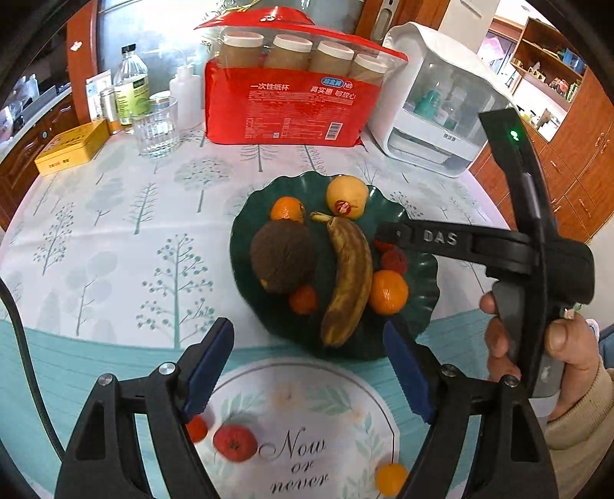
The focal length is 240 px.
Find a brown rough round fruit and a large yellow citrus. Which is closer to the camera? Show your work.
Brown rough round fruit: at (280, 257), depth ~ 19.1 cm
Large yellow citrus: at (345, 197), depth ~ 26.7 cm
Compare the depths: 19.1 < 26.7
Answer: brown rough round fruit
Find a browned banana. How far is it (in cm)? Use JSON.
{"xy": [351, 272], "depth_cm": 21.4}
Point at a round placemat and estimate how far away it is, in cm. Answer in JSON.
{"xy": [299, 403], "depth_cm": 17.9}
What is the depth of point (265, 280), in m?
0.19
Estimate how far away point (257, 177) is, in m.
0.32
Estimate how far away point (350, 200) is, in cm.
26.7
